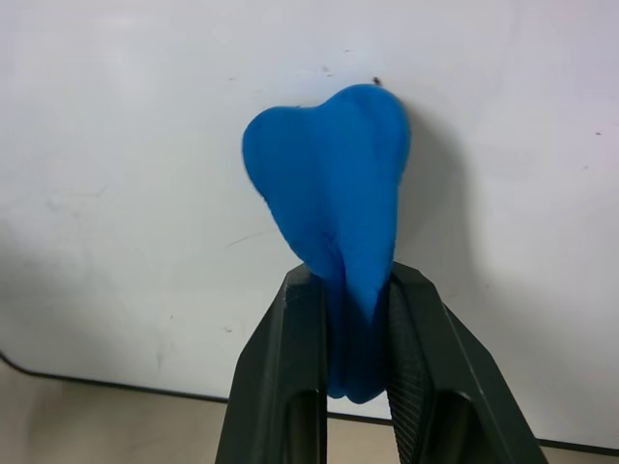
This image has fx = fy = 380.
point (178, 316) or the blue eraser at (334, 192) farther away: Point (178, 316).
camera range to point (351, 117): 80 mm.
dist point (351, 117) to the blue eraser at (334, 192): 16 mm.
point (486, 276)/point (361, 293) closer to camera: Point (361, 293).
